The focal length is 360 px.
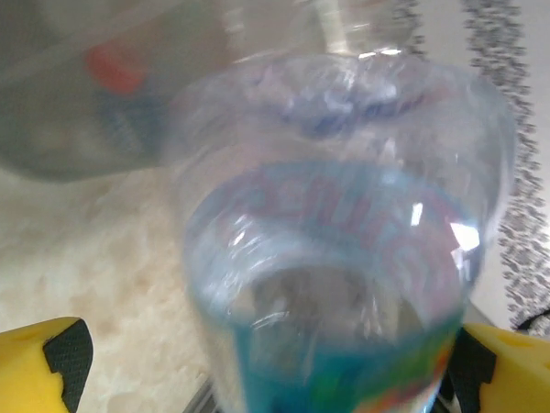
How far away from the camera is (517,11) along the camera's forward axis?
54.0 centimetres

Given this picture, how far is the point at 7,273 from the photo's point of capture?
0.898 ft

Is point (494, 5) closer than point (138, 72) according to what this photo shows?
No

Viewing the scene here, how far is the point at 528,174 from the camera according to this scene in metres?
0.57

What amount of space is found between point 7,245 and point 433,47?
63.2 cm

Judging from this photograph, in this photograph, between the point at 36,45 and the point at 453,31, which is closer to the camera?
the point at 36,45

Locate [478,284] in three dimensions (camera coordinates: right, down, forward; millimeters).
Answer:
(353, 136, 627)

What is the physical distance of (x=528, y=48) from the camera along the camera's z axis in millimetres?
543

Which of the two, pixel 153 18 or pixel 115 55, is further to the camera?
pixel 115 55

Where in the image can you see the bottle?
[336, 259]

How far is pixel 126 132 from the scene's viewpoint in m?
0.25

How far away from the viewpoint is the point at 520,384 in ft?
0.23

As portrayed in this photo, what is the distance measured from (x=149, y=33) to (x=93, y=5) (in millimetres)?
33

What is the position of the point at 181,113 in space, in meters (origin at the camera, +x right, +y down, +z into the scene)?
(-0.057, -0.057, 0.220)

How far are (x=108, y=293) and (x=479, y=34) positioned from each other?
637 millimetres

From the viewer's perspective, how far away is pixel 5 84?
21.9 cm

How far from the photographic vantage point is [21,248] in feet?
0.94
